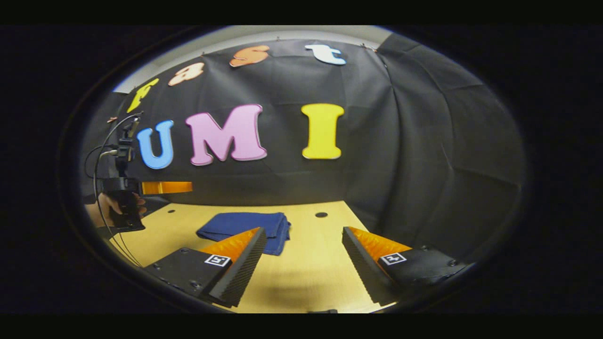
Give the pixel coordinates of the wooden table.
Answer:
[305, 263]

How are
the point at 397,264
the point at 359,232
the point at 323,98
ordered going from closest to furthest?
the point at 397,264 < the point at 359,232 < the point at 323,98

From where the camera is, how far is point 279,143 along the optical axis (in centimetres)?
55.4

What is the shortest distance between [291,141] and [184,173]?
0.59 metres

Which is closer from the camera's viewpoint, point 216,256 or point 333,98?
point 216,256

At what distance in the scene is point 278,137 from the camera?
0.54m

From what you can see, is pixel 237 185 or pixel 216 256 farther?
pixel 237 185

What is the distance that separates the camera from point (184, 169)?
533mm

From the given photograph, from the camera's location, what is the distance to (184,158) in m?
0.51

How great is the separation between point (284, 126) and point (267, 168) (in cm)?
21.5

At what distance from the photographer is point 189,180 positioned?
56.8 centimetres

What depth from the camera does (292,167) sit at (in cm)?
60.6

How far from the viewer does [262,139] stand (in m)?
0.54

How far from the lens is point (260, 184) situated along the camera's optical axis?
24.76 inches

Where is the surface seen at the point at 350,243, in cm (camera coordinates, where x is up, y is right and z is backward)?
(-6.5, 4.4, -11.3)

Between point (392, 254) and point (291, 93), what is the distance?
613 mm

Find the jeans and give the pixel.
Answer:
(243,226)

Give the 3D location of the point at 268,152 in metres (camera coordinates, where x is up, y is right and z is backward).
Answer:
(0.132, -0.135, -0.563)

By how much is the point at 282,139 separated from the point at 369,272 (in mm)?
560
